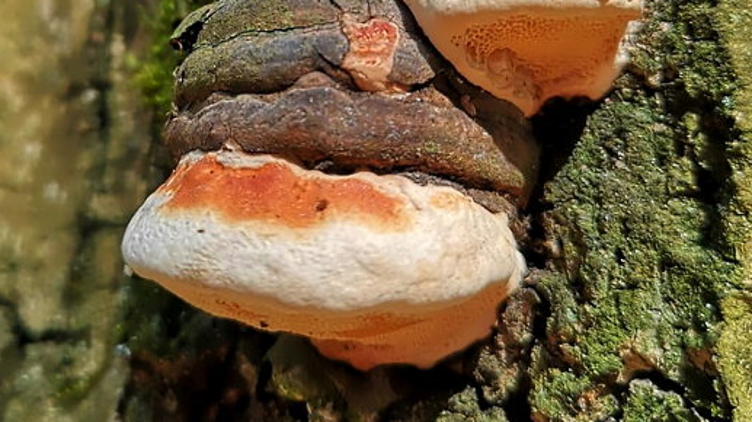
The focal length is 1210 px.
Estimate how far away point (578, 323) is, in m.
0.26
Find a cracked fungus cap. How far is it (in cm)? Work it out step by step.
Position in the image: (329, 256)
Endpoints: (131, 221), (512, 288)
Size in the image = sqrt((512 - 131)^2 + (288 - 221)^2) = 387 px
Real size ≈ 7.5 cm
Depth = focal length * real size / size in the image = 1210 * 7.5 / 387 = 23.4 cm
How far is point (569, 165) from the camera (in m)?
0.27
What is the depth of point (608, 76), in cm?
26.4
